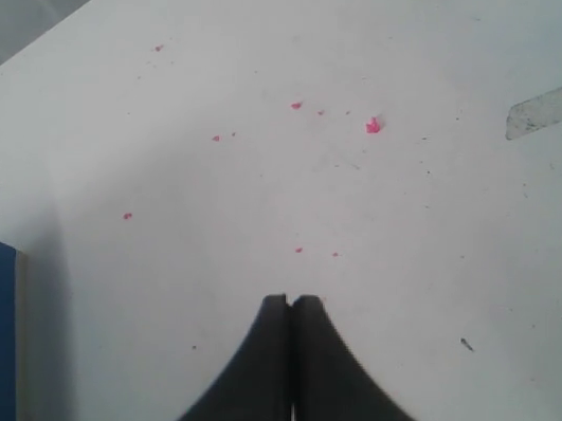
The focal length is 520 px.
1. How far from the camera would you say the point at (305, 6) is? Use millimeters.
Roughly 399 mm from the viewpoint.
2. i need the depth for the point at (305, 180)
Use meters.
Looks like 0.325 m.
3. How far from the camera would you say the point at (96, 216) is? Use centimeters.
37.8 cm or so.
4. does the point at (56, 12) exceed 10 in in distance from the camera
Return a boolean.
true
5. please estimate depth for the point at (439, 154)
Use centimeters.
I'd say 29.9 cm.
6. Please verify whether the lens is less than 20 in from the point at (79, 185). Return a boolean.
true
